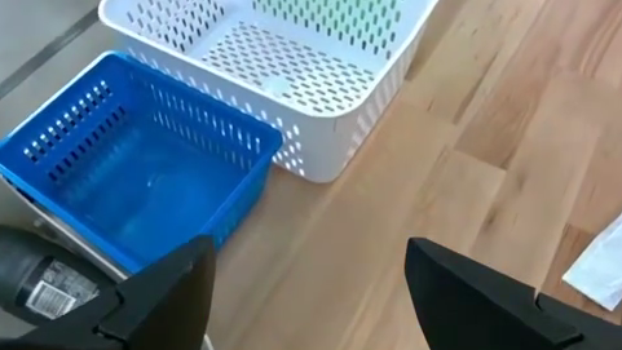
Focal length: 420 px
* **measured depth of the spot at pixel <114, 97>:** 30cm
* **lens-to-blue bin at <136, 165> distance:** 30cm
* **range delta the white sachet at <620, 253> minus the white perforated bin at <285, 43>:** -10cm
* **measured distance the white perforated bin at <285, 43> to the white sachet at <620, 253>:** 28cm
